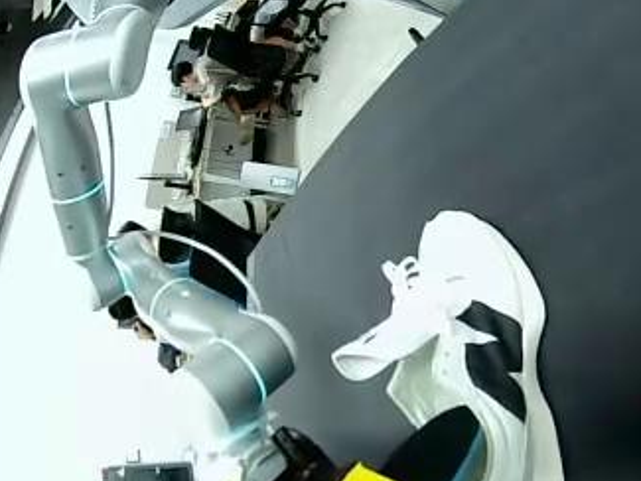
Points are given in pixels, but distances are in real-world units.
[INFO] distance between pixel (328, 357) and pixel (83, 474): 278.4 centimeters
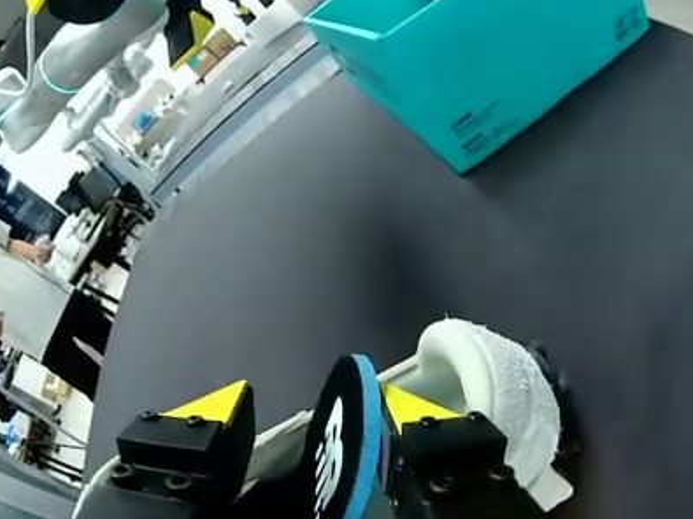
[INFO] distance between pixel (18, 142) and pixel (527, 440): 79.3 centimeters
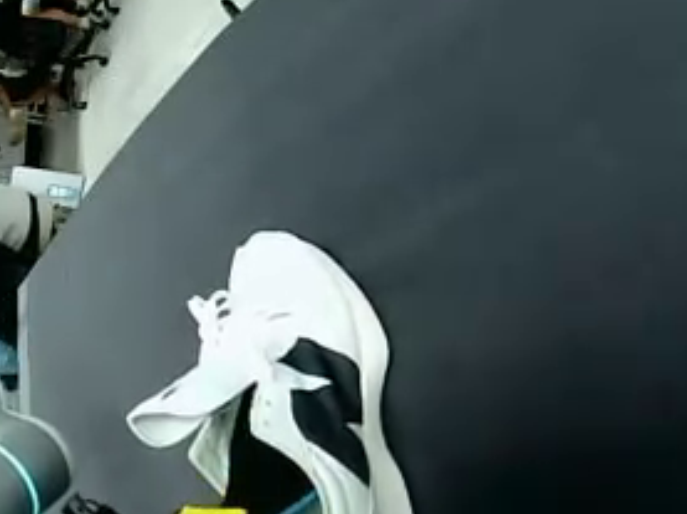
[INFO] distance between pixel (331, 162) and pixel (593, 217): 22.6 centimeters
